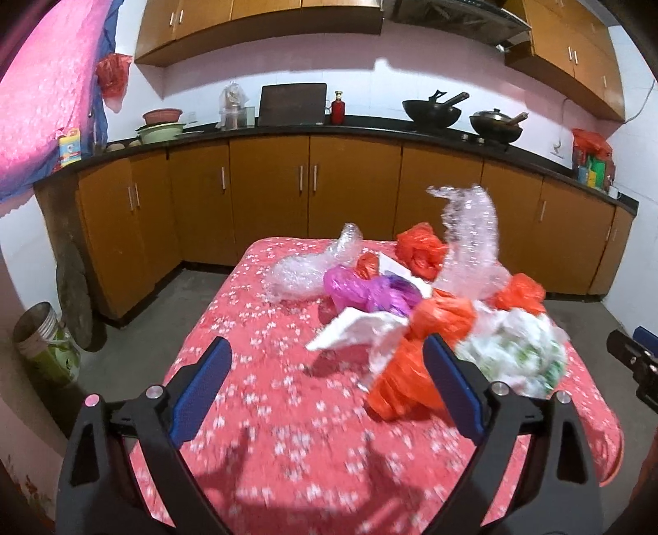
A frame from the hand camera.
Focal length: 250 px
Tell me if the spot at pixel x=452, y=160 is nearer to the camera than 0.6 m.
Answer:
No.
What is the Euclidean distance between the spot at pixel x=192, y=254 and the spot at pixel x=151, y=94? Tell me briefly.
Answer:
approx 1.377 m
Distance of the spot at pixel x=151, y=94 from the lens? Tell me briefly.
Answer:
1.222 m.
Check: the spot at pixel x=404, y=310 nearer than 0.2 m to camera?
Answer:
No.
